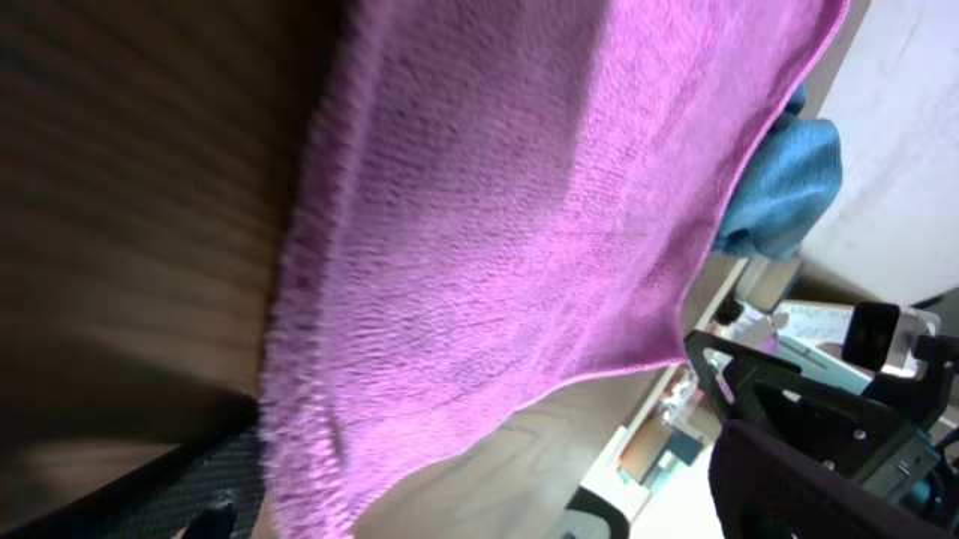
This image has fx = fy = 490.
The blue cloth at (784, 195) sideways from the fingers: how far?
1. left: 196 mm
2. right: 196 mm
2
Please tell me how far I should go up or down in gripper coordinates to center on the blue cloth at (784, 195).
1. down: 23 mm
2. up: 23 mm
1
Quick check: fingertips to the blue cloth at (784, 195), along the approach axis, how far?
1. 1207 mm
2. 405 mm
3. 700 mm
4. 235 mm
4
